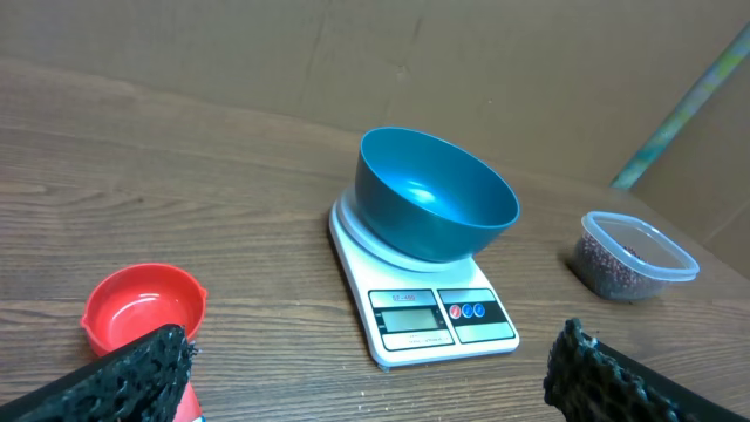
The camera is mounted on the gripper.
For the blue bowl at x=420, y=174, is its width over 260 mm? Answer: No
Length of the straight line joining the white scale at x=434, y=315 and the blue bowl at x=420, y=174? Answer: Around 180 mm
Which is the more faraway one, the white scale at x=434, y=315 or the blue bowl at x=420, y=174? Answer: The blue bowl
